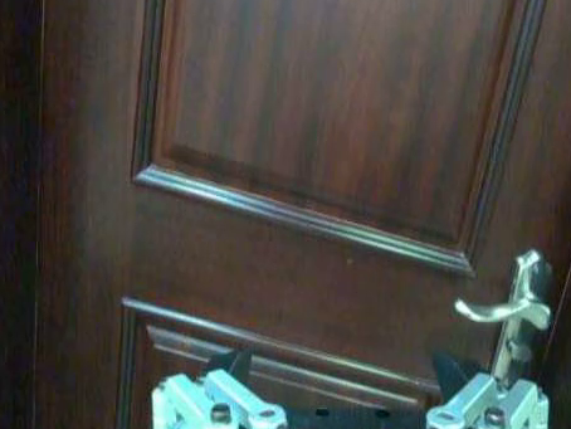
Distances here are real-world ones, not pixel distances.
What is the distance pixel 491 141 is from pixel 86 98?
50.3cm

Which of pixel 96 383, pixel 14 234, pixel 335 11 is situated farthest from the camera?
pixel 96 383

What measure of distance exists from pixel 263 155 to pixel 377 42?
0.174m

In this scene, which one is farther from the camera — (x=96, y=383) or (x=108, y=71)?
(x=96, y=383)

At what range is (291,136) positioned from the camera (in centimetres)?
51.8

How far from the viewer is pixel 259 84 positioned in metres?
0.512

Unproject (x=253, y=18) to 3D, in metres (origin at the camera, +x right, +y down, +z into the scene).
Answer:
(-0.037, -0.176, 0.499)

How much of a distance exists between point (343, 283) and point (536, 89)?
295 mm

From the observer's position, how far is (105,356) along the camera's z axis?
0.597 metres

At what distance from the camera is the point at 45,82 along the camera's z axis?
531 millimetres

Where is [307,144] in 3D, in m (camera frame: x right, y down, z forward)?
(0.028, -0.067, 0.517)

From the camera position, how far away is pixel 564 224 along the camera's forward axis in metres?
0.488

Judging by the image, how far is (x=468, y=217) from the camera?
1.657 ft

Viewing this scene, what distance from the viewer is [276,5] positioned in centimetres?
49.3

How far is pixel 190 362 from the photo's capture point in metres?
0.584

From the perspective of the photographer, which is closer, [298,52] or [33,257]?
[298,52]

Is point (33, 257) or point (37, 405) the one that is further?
point (37, 405)

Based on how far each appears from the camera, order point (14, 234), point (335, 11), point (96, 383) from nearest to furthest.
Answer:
point (335, 11)
point (14, 234)
point (96, 383)

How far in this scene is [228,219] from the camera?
0.540 meters

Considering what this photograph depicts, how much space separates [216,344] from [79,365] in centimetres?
20.0

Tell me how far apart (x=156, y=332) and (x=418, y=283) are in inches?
14.17

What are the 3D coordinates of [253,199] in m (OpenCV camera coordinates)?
(-0.040, -0.015, 0.533)

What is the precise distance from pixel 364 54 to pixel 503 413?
406 mm
